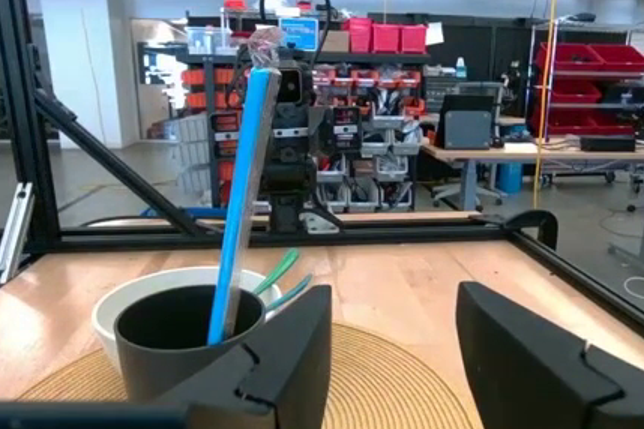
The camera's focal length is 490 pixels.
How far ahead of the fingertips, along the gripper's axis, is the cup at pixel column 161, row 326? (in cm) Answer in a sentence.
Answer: The axial distance from the jaws to the cup at pixel column 161, row 326 is 13.8 centimeters.
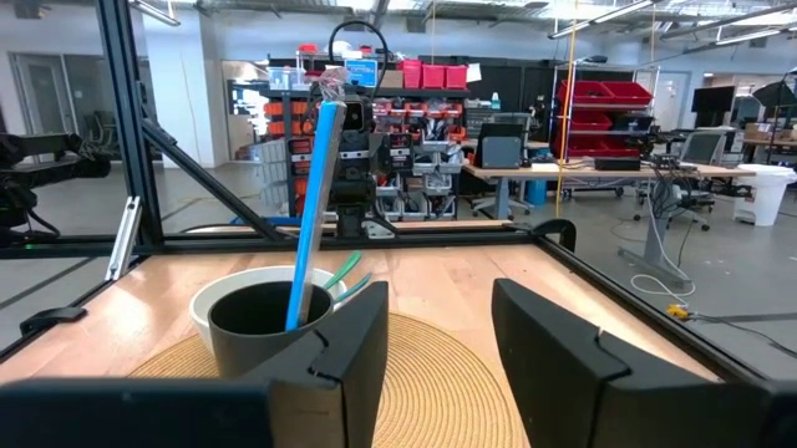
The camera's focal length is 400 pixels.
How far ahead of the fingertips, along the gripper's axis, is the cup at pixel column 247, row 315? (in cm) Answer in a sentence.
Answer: The axial distance from the jaws to the cup at pixel column 247, row 315 is 13.8 centimeters.
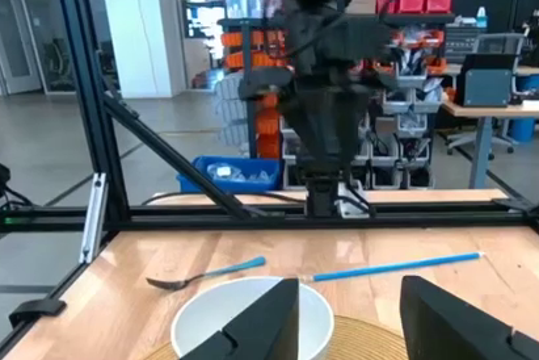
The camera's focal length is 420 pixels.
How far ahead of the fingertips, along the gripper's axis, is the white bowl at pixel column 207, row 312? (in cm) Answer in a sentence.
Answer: The axial distance from the jaws to the white bowl at pixel column 207, row 312 is 28.4 centimeters.
